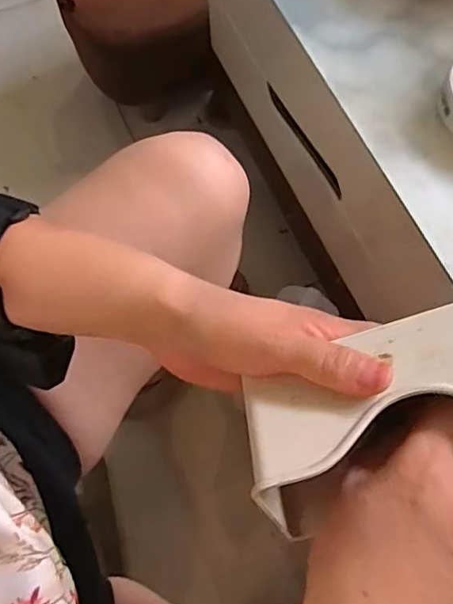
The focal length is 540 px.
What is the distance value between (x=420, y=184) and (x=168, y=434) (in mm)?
527

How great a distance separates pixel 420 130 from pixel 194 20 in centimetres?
48.6

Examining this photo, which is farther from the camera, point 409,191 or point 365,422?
point 409,191

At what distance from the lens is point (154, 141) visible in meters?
0.433

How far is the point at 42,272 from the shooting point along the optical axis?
286mm

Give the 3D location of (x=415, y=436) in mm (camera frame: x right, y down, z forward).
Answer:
(83, 59, 233)

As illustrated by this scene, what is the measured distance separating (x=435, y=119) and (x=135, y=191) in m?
0.269

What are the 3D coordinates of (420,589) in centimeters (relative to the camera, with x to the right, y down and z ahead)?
(7.7, 11.3, 21.1)

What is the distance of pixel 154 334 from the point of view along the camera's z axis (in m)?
0.280

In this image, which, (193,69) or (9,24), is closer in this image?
(193,69)

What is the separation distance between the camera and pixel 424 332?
9.85 inches

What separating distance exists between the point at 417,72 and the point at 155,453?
0.605 meters

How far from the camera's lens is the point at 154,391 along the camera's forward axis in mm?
812

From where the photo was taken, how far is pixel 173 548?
30.20 inches

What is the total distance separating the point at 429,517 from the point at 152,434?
631mm

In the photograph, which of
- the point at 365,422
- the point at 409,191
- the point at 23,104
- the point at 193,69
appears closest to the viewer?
the point at 365,422

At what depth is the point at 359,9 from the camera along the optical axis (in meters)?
0.514

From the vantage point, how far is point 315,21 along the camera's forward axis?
1.662 feet

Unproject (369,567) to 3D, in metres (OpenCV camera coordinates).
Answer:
(0.058, 0.107, 0.218)

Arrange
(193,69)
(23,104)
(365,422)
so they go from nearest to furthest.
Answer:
(365,422)
(193,69)
(23,104)

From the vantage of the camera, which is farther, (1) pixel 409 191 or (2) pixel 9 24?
(2) pixel 9 24

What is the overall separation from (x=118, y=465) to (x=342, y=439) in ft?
2.068

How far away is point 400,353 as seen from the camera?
9.76 inches
